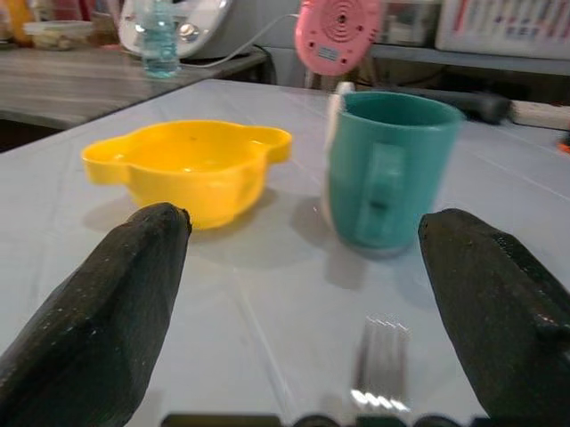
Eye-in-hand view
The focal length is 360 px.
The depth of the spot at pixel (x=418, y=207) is 21 centimeters.
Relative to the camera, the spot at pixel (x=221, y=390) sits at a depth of 16 centimeters.
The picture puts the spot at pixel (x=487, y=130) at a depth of 51 centimeters.
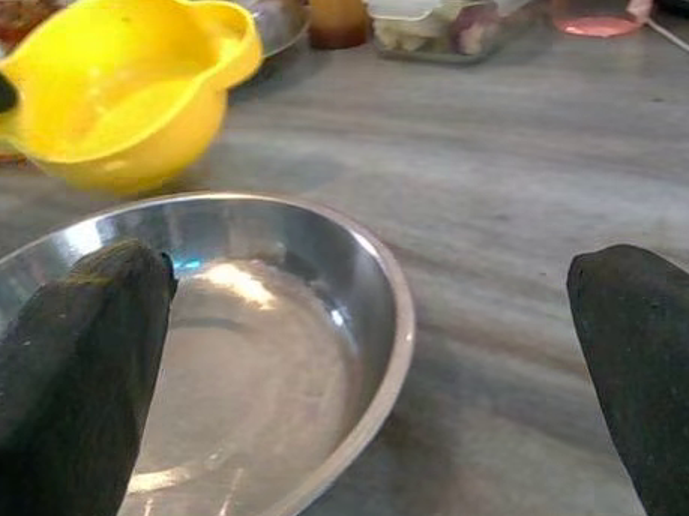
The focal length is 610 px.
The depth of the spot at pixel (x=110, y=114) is 32 centimeters.
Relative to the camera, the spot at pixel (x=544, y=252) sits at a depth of 24 centimeters.
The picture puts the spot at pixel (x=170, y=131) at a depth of 26 centimeters.
